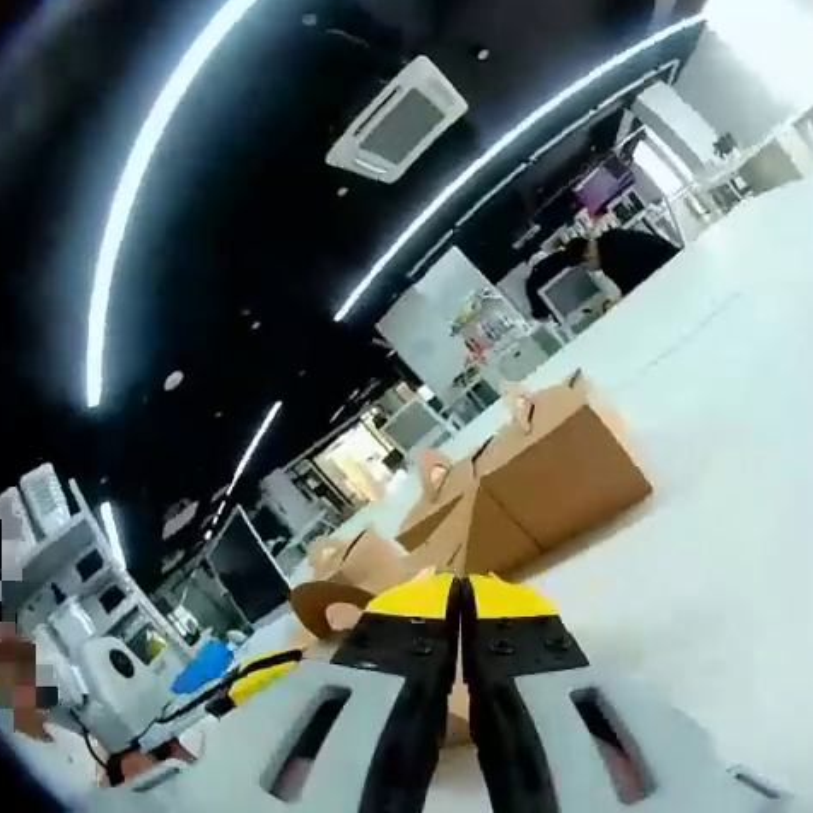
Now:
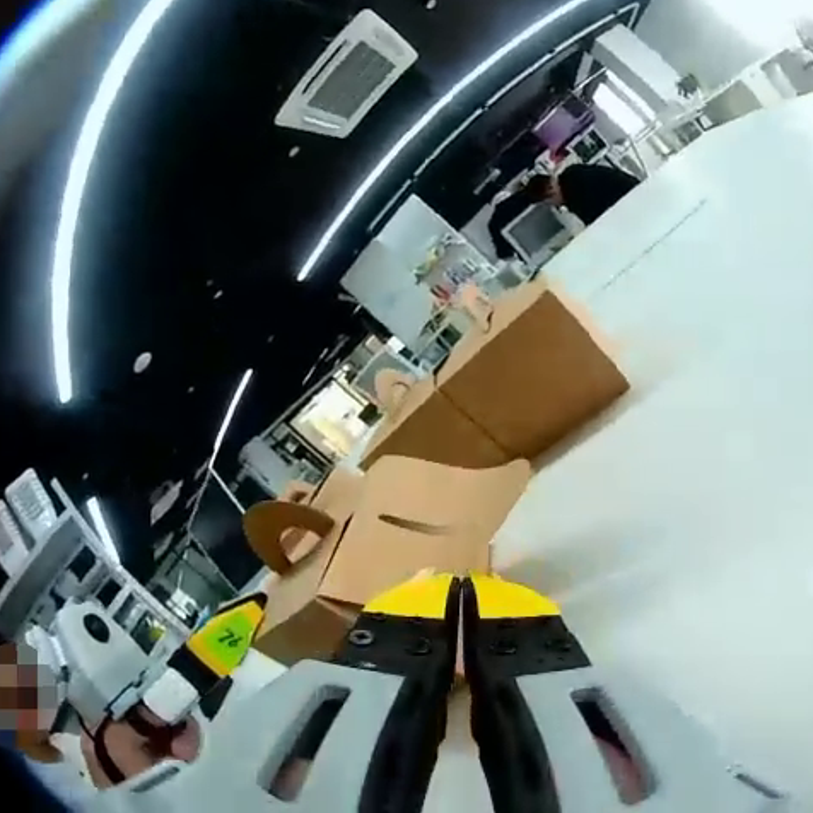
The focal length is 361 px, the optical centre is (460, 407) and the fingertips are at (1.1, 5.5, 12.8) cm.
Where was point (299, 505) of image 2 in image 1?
[344, 582]
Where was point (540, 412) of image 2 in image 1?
[569, 507]
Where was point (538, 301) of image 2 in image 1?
[577, 413]
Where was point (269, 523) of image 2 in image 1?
[315, 596]
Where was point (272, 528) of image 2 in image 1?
[318, 601]
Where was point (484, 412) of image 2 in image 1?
[516, 502]
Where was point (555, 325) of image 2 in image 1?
[590, 434]
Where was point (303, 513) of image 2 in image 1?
[348, 590]
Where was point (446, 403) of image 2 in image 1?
[485, 495]
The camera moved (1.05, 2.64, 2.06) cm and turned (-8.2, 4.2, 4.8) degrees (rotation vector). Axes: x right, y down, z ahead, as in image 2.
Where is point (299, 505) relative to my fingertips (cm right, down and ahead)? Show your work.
Same point in image 1: (344, 582)
Lens distortion: too large to triangulate
Depth ≈ 16.4 cm
Right of the camera ≈ -8.0 cm
Down from the camera ≈ 4.9 cm
Offset = (right, down, depth) − fingertips = (-8.0, 4.9, 16.4) − (1.1, 5.5, 12.8) = (-9.1, -0.6, 3.6) cm
Between the fingers? no
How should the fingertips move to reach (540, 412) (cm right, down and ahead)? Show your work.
Same point in image 1: (569, 507)
Lens distortion: too large to triangulate
Depth ≈ 22.9 cm
Right of the camera = (x − centre x) × depth / focal length = (540 − 460) × 22.9 / 361 = 5.1 cm
Down from the camera = (y − centre y) × depth / focal length = (412 − 407) × 22.9 / 361 = 0.3 cm
Offset = (right, down, depth) − fingertips = (5.1, 0.3, 22.9) − (1.1, 5.5, 12.8) = (4.0, -5.2, 10.1) cm
Between the fingers? no
